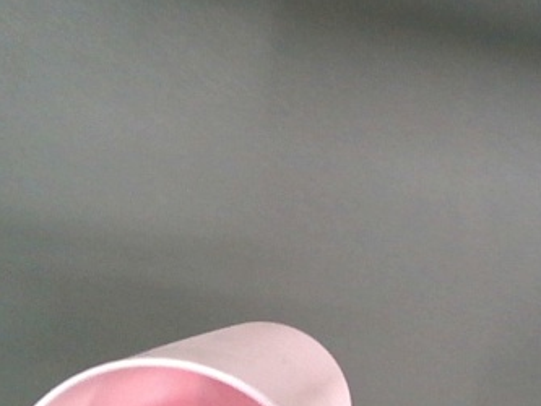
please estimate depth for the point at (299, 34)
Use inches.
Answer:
About 18.5 inches from the camera.
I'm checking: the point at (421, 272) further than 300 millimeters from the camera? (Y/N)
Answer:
Y
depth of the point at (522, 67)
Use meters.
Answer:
That's 0.454 meters.
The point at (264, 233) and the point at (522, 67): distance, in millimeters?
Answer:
It's about 231 millimeters.
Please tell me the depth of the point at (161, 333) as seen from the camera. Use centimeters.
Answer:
Maybe 50.9 centimeters.
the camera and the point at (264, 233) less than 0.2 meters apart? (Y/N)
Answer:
N
